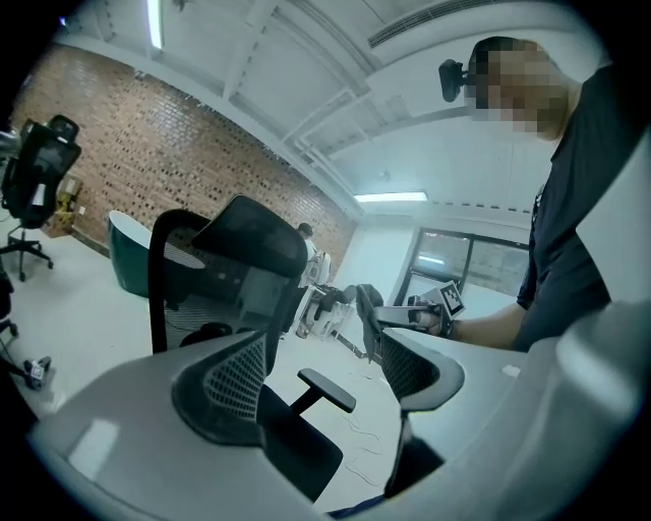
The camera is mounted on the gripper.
How far is the point at (320, 183) from me, looking through this camera? Roughly is fine.
10 ft.
0.3 ft — is the point at (366, 319) closer than that to the camera?
no
How far is the point at (366, 319) located from the point at (373, 228)? Roughly is fine.
Around 12 ft.
I'd like to know the distance between the point at (313, 295) and the point at (320, 183). Roughly is fine.
Straight line: 8 ft.
how far away is the point at (353, 304) from the camera in this shot
Roughly is fine.
I'd estimate 11 ft.
Seen from the camera, which is farther off, the point at (341, 358) or the point at (313, 295)?
The point at (313, 295) is the more distant one.
